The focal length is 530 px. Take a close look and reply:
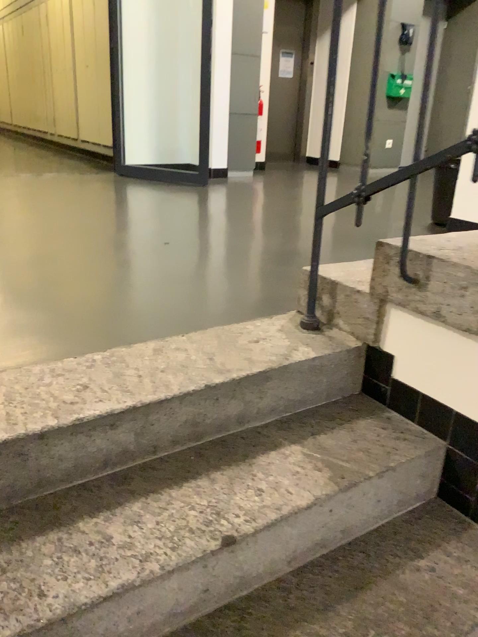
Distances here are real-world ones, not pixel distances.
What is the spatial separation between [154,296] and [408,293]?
86 centimetres

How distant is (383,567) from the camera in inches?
45.6

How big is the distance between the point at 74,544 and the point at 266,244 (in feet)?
6.05

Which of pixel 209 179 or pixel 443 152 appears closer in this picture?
pixel 443 152

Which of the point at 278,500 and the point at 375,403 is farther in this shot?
the point at 375,403

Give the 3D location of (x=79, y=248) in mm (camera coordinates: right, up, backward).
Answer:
(-709, 281, -2367)

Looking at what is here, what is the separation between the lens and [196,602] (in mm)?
1017

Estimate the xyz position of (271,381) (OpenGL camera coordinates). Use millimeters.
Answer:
(86, -179, -1368)

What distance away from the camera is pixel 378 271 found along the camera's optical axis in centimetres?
143

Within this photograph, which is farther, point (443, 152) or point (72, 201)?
point (72, 201)

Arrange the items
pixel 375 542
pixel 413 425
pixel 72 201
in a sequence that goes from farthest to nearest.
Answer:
1. pixel 72 201
2. pixel 413 425
3. pixel 375 542

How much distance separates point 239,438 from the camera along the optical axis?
4.34ft

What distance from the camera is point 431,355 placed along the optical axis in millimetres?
1336

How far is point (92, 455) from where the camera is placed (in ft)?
3.73

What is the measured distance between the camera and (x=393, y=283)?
139cm

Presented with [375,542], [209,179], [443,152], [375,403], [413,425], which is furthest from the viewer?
[209,179]

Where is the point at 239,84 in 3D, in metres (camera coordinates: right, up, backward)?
(0.01, 2.07, -4.83)

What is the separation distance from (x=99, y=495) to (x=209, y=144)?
13.6 feet

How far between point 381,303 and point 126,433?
2.46 ft

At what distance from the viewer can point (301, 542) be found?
3.73 ft

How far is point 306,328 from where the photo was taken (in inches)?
62.5

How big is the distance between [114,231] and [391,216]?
1664 millimetres

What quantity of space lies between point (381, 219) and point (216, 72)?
7.25 feet
